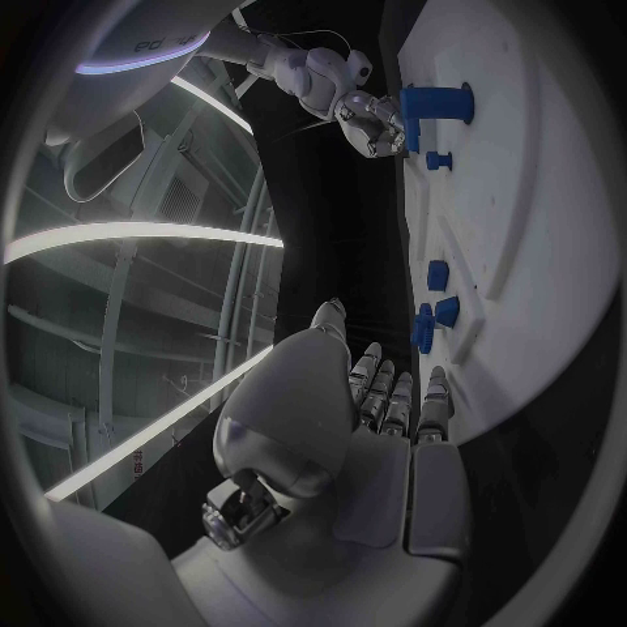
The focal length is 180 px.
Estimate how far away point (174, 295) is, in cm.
176.3
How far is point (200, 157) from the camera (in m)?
1.972
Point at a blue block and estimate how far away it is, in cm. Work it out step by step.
Pixel: (438, 271)
Opposite edges: (438, 260), (438, 290)
Size in the image = 290 − 260 = 30 px
True size ≈ 1.9 cm
Distance from the camera = focal length × true size / size in the image = 180 × 1.9 / 30 = 11.4 cm
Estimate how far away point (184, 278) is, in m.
1.867
